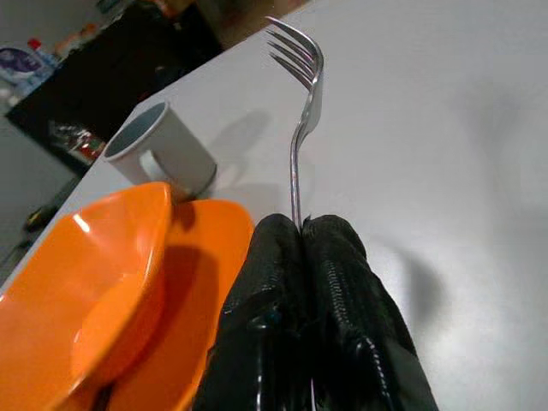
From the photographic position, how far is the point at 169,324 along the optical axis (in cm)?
25.3

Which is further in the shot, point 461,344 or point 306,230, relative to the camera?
point 461,344

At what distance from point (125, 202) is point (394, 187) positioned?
0.215 meters

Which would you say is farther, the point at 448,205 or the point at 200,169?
the point at 200,169

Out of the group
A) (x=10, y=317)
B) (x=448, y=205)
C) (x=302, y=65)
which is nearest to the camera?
(x=302, y=65)

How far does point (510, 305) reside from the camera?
5.96 inches

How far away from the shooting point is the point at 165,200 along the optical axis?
0.246 meters

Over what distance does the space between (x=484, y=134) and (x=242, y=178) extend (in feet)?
0.679

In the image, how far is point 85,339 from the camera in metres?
0.284

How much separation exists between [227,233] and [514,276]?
0.190 m

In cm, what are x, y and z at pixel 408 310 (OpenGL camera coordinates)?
(6.7, -5.3, -17.2)

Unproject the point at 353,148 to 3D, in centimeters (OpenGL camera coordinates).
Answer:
(6.1, 4.4, -27.0)

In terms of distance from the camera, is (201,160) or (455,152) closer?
(455,152)

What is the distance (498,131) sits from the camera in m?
0.207

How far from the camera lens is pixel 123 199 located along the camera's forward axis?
0.958 ft

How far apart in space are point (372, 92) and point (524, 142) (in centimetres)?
14.0

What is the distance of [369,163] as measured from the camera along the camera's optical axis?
0.251 metres

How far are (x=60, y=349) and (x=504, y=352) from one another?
307mm

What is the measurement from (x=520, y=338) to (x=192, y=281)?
209 millimetres

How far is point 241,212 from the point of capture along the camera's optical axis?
275mm

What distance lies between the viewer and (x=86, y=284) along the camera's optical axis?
30.2cm

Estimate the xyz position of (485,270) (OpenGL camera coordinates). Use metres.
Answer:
(0.100, -0.031, -0.165)

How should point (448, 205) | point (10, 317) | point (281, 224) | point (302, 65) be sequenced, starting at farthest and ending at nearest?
point (10, 317)
point (448, 205)
point (302, 65)
point (281, 224)
